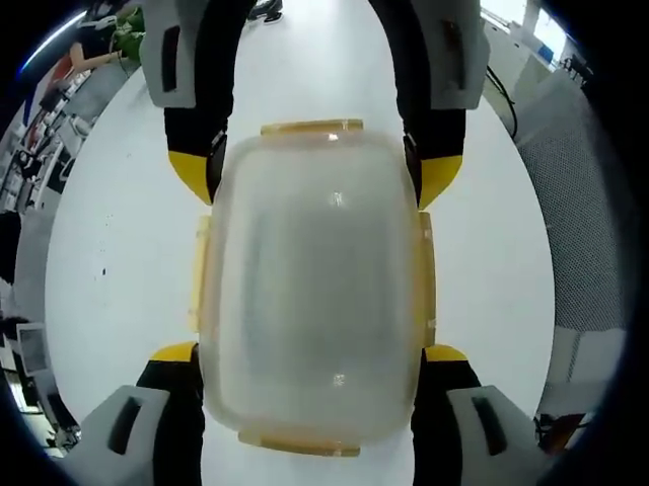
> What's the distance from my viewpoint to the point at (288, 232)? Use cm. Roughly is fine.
13 centimetres.
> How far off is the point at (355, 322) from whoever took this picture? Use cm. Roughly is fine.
11 centimetres.
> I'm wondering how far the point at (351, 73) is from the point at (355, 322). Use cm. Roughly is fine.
31 centimetres.
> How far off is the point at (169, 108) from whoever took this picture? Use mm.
54 millimetres.
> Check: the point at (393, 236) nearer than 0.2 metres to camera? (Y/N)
Y.
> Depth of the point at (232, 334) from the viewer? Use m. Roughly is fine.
0.11 metres.
